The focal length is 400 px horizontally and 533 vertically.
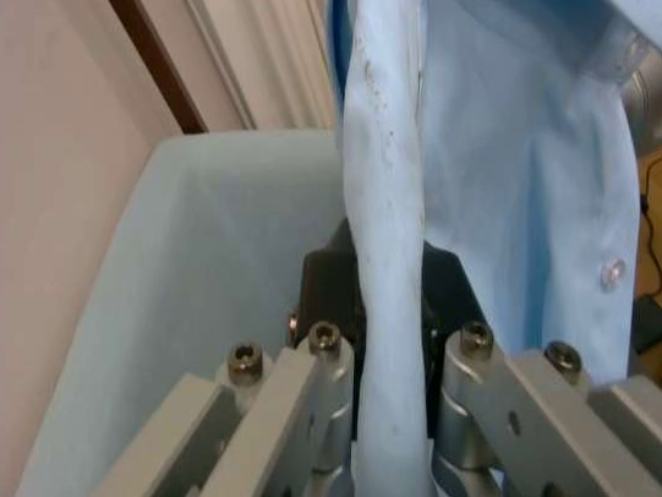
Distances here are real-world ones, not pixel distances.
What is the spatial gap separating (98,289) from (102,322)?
0.162 ft

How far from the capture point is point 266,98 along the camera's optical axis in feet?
4.04

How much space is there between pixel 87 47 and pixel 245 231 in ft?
1.18

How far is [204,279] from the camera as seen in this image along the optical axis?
2.185ft

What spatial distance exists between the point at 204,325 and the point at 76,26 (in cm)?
43.7

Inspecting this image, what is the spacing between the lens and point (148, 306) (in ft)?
1.84

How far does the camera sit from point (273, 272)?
32.47 inches

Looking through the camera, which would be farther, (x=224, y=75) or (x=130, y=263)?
(x=224, y=75)

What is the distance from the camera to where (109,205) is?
0.65m

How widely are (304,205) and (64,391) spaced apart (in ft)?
1.42

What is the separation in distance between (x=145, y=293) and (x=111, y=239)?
0.420 ft

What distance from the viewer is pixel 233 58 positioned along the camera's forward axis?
113.4 centimetres

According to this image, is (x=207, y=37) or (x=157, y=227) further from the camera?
(x=207, y=37)

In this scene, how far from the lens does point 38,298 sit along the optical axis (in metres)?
0.50

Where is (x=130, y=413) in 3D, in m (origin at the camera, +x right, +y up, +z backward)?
(-0.250, -0.154, -0.488)

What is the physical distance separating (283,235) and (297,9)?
0.55 metres

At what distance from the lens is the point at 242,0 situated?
1.06 meters

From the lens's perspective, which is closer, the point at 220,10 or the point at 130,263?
the point at 130,263

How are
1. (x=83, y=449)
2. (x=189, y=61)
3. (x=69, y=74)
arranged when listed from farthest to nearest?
(x=189, y=61)
(x=69, y=74)
(x=83, y=449)

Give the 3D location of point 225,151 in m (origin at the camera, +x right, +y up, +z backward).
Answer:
(-0.196, 0.135, -0.737)

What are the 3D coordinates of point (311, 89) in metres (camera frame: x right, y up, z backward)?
(-0.061, 0.367, -1.222)

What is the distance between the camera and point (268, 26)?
1096 millimetres

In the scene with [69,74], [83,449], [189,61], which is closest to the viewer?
[83,449]
